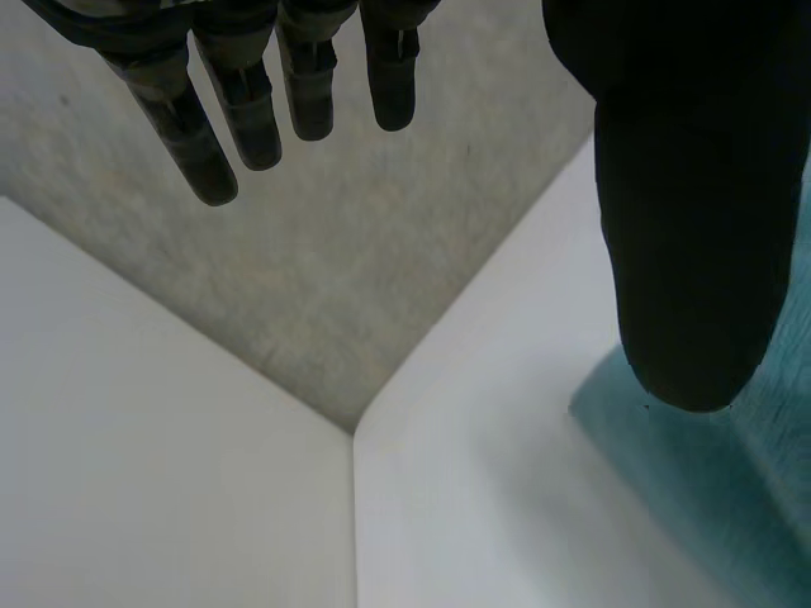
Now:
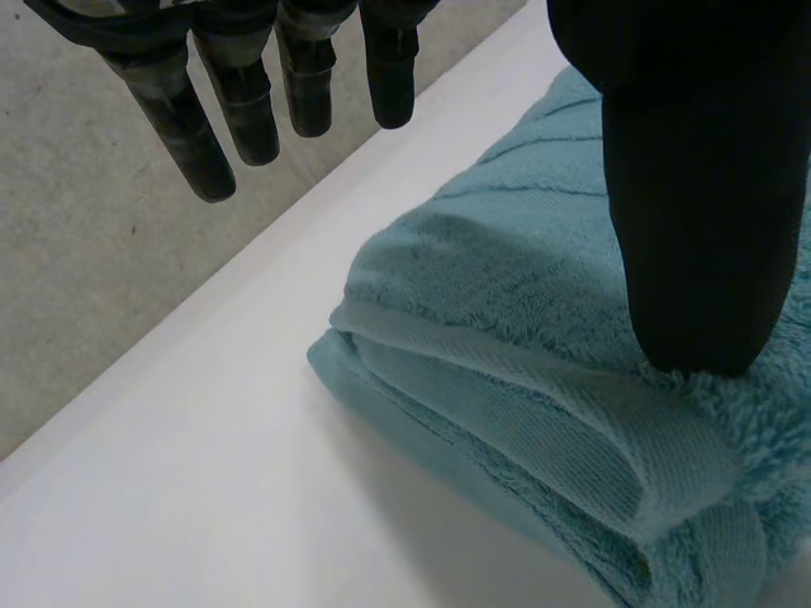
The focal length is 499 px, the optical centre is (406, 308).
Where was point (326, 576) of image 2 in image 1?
out of view
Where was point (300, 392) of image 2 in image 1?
out of view
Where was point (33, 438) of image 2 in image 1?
[404, 368]
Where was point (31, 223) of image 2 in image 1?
[383, 162]
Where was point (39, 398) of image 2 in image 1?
[402, 331]
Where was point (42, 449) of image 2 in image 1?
[427, 370]
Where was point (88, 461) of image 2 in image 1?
[521, 359]
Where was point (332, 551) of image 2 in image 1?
out of view
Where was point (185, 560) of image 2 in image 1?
out of view
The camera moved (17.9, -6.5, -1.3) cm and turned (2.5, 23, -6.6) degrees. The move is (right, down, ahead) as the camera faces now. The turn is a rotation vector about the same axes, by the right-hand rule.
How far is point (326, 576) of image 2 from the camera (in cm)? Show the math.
Same point in image 1: out of view, so can't triangulate
Depth ≈ 16.3 cm
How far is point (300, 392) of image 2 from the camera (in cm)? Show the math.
Same point in image 1: out of view, so can't triangulate
Depth ≈ 26.6 cm
